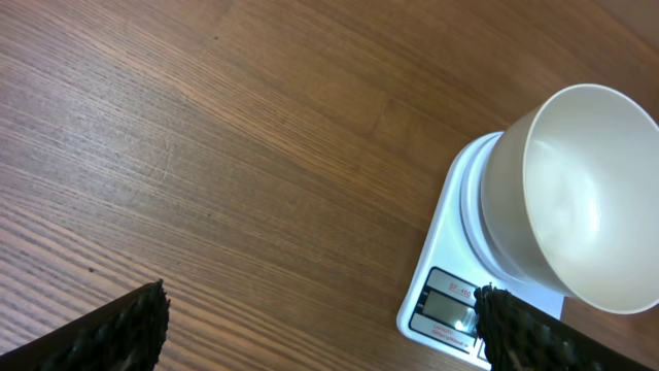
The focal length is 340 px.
To bring the tool in line with the scale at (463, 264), nudge it right.
The distance from the camera to the scale is twenty-nine centimetres.
